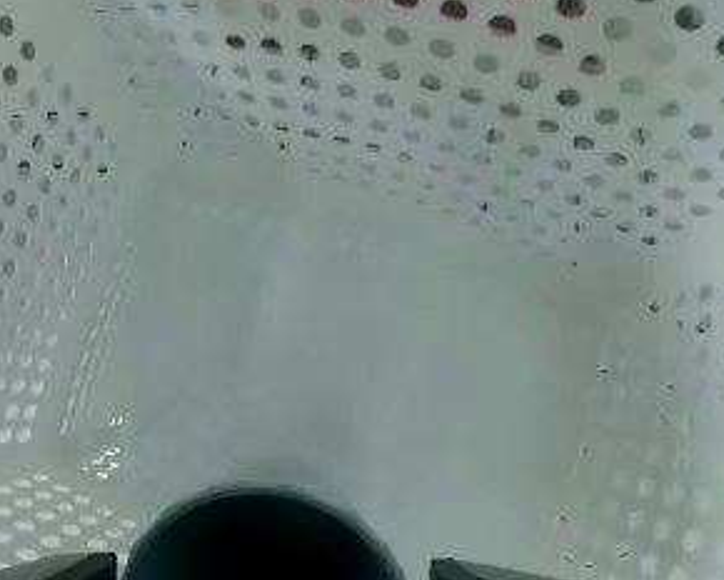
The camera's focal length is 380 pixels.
Prompt: In the actual world, point (478, 518) is how far from point (340, 343)? Use cm. Use a full sentence.
Response: The real-world distance between point (478, 518) and point (340, 343) is approximately 13.7 centimetres.

Prompt: Compute the depth of point (143, 438) in camera coordinates. Use cm. Use a full sentence.
Response: The z-distance from the camera to point (143, 438) is 19.9 centimetres.

Prompt: Distance of point (340, 461) from the lens? Use cm. Use a full sentence.
Response: From the viewpoint of this photo, point (340, 461) is 20.6 centimetres away.

Prompt: Could you estimate how far point (248, 338) is from the camera? Use cm. Use a full sentence.
Response: The camera sees point (248, 338) at a depth of 22.0 centimetres.

Prompt: What distance is point (300, 153) from the camera at? Use cm. Use a full sentence.
Response: From the look of it, point (300, 153) is 21.5 centimetres from the camera.

Prompt: what is distance between point (300, 153) and point (143, 438)
Use cm. Use a full sentence.
Response: The vector from point (300, 153) to point (143, 438) has a length of 20.4 centimetres.

Prompt: Give the 3D distance separating point (46, 446) and point (340, 461). Use cm. Use a full sentence.
Response: As the crow flies, point (46, 446) to point (340, 461) is 20.3 centimetres.

